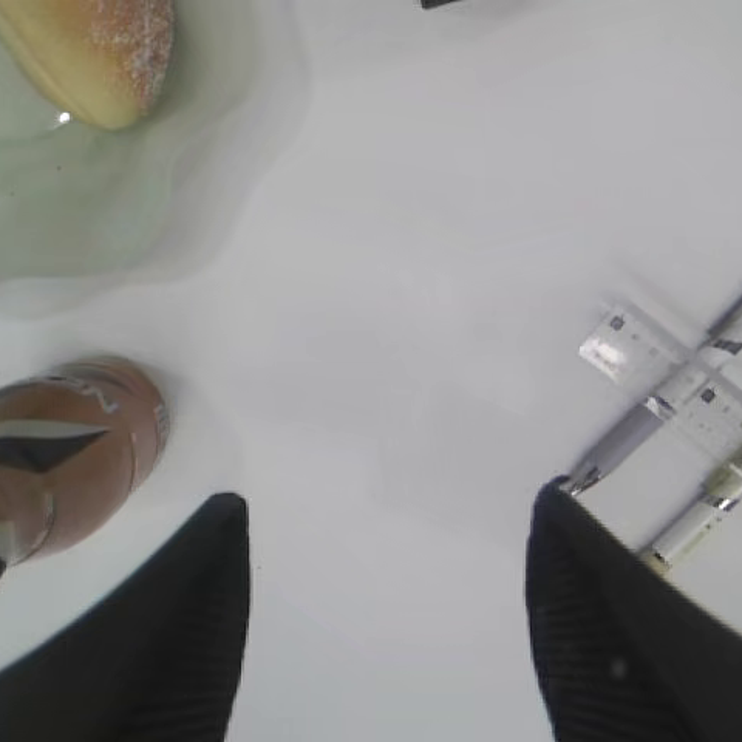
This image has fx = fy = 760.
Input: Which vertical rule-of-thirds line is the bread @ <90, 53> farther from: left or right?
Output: Right
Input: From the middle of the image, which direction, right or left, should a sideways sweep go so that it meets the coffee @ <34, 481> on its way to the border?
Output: Left
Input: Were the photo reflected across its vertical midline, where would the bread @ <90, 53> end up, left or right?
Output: Right
